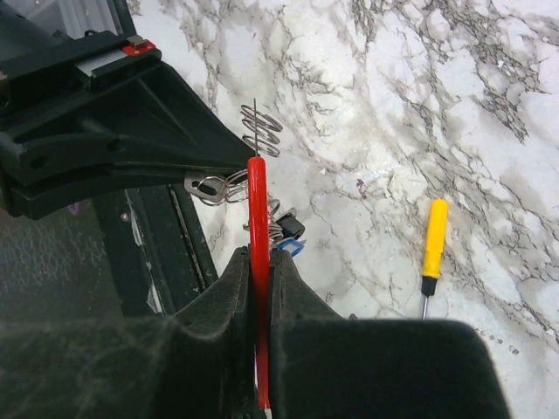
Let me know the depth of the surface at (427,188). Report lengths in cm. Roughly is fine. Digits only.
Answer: 38
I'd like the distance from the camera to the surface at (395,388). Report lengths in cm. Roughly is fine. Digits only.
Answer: 3
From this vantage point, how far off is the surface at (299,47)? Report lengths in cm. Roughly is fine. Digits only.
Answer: 45
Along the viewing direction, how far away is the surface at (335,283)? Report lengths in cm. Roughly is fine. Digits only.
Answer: 39
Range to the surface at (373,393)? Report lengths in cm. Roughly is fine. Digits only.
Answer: 3
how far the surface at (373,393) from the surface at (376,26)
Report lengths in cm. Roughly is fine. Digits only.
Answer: 47
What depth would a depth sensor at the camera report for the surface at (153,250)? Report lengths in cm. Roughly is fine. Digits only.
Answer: 48
